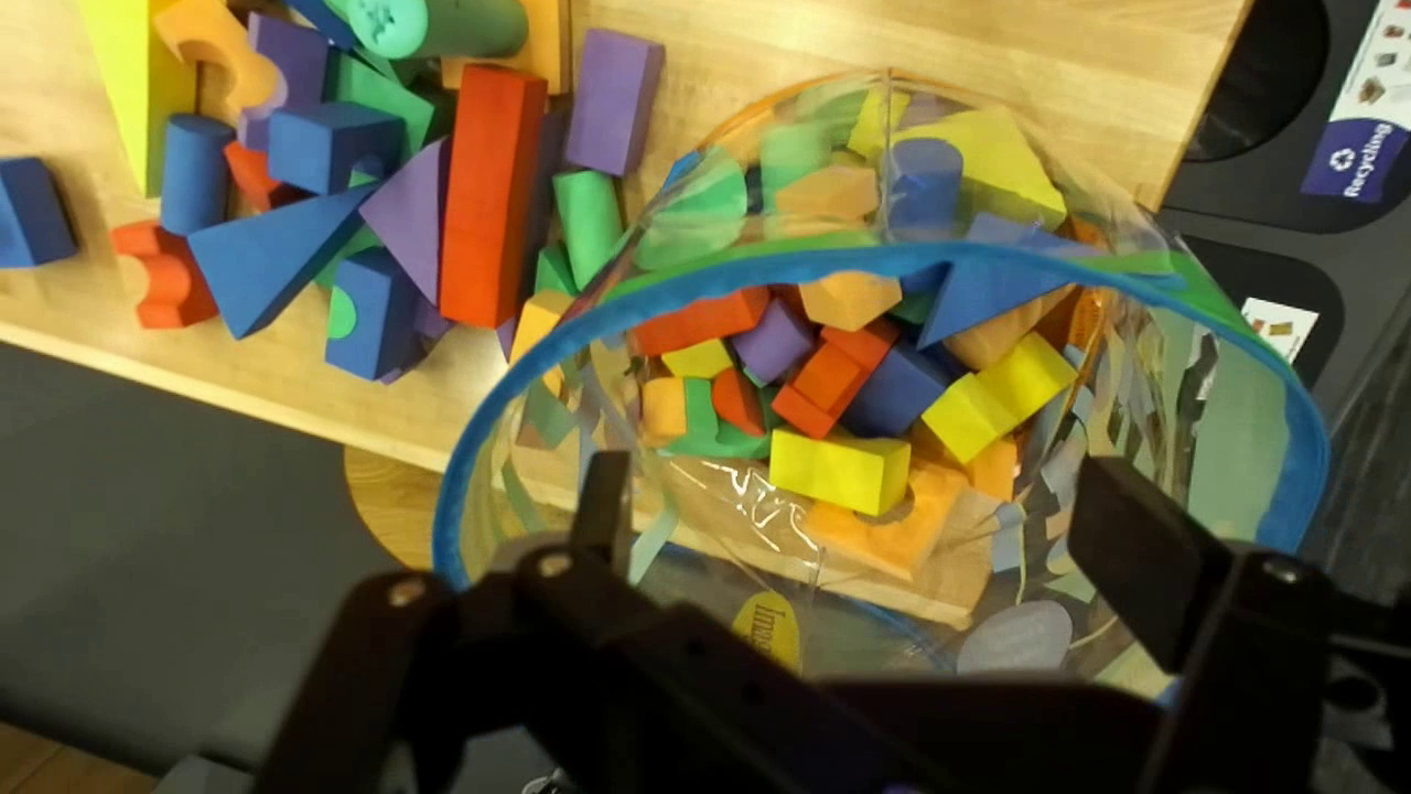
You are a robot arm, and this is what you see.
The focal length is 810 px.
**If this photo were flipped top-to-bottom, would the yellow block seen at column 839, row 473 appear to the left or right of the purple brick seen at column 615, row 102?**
right

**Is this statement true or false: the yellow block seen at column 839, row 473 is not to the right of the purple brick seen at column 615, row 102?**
false

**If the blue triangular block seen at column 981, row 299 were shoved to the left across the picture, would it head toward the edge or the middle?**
the middle

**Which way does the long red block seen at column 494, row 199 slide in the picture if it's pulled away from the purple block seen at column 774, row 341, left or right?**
left

